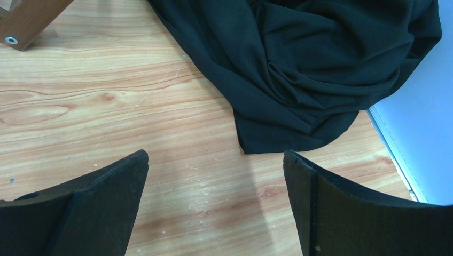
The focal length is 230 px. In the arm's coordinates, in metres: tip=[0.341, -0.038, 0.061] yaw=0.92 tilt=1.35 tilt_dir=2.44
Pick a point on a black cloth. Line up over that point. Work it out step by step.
Black cloth: at (320, 64)
Going straight down, the gripper lands at: (205, 175)
Error right in the picture ≈ 0.093 m
Error up in the picture ≈ 0.093 m
Picture right, in the arm's axes = (cos(yaw), sin(yaw)) = (cos(0.92), sin(0.92)) = (0.606, 0.796)
Picture up, in the arm's axes = (-sin(yaw), cos(yaw)) = (-0.796, 0.606)
Move = error right × picture right + error up × picture up = 0.093 × (0.606, 0.796) + 0.093 × (-0.796, 0.606) = (-0.018, 0.130) m
Target = tip + move = (0.341, -0.038) + (-0.018, 0.130) = (0.323, 0.092) m
Length of the move = √((-0.018)² + 0.130²) = 0.131 m
Already lined up (within 0.02 m)? 0.131 ≥ 0.02, so no
